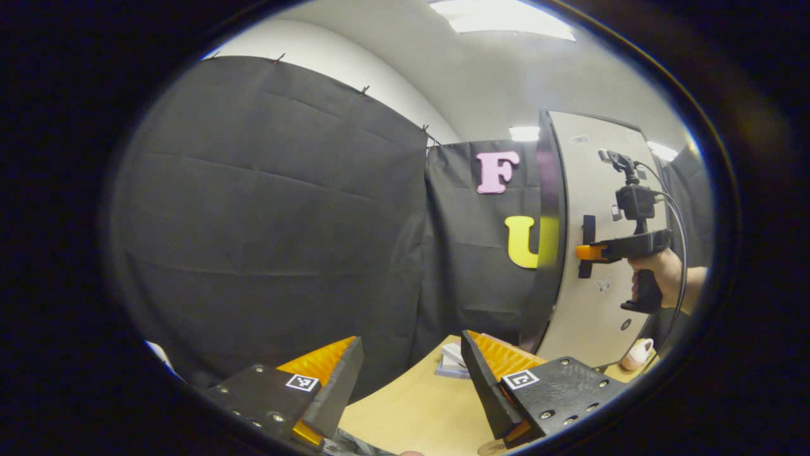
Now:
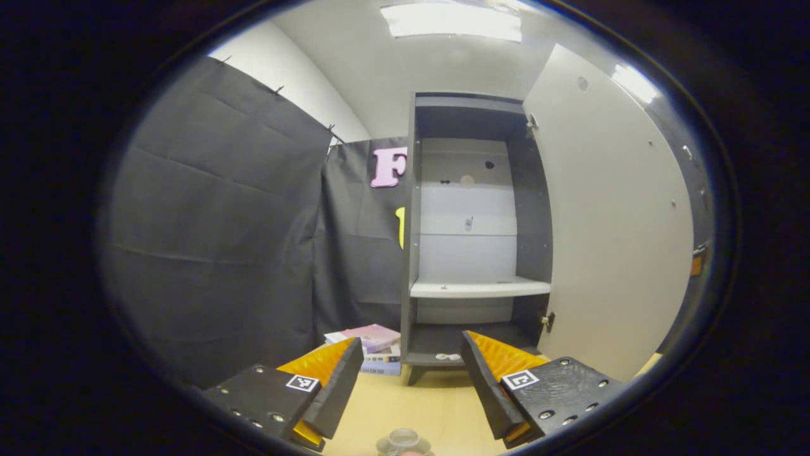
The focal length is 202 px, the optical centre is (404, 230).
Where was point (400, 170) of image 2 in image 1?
[506, 176]
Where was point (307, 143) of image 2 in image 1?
[408, 145]
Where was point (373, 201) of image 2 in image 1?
[480, 208]
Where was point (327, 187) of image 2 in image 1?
[432, 192]
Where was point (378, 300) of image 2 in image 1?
[483, 308]
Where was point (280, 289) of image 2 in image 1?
[387, 296]
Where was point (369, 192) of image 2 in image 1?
[476, 198]
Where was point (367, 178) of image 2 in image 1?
[473, 184]
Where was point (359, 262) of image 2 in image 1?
[467, 270]
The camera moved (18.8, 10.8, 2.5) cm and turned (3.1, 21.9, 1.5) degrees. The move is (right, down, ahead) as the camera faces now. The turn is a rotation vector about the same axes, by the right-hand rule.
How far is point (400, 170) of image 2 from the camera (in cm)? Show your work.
Same point in image 1: (506, 176)
Lens distortion: too large to triangulate
Depth by eye ≈ 123.0 cm
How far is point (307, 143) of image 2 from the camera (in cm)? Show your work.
Same point in image 1: (408, 145)
Lens distortion: too large to triangulate
Depth by eye ≈ 112.1 cm
